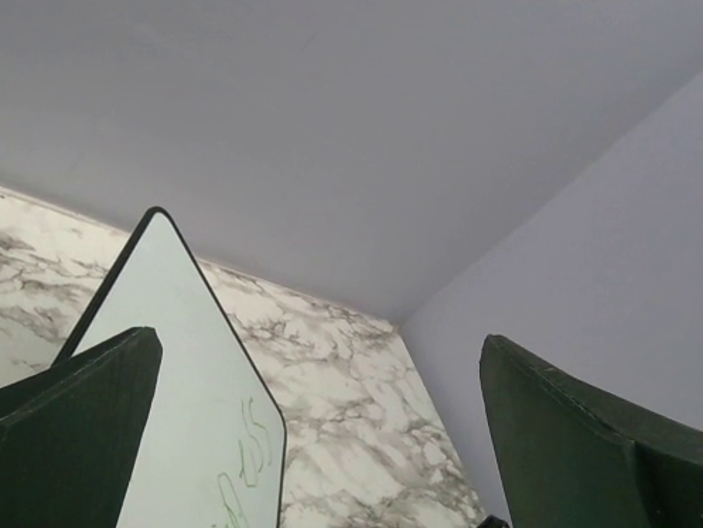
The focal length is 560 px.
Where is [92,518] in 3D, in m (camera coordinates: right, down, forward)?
(-0.053, 0.052, 0.109)

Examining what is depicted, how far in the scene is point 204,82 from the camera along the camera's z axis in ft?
1.953

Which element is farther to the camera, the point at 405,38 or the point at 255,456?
the point at 405,38

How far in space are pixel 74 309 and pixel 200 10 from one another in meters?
0.324

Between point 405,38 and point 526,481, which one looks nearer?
point 526,481

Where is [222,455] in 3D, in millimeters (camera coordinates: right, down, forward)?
(-106, 158, 450)

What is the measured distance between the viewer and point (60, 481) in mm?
97

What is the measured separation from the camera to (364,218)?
838 mm

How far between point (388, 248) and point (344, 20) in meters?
0.396

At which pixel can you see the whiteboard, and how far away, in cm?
(184, 429), 40.3 cm

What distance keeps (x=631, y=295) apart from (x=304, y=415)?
51.3 centimetres

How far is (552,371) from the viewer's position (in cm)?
11.3

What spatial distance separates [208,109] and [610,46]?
541mm

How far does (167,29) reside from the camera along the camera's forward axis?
542 mm

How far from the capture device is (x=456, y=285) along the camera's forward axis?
1042 mm

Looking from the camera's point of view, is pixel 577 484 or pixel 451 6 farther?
pixel 451 6

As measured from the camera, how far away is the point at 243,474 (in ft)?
1.567

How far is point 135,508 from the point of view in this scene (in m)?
0.320
